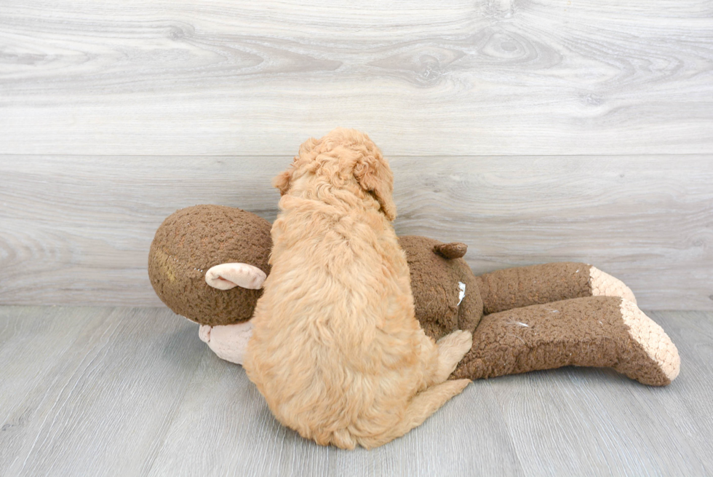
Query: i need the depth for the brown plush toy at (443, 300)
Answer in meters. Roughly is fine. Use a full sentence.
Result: Relative to the camera, the brown plush toy at (443, 300) sits at a depth of 0.65 meters.
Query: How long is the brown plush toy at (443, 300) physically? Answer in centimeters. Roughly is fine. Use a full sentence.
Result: Based on the photo, the length of the brown plush toy at (443, 300) is estimated at 56 centimeters.
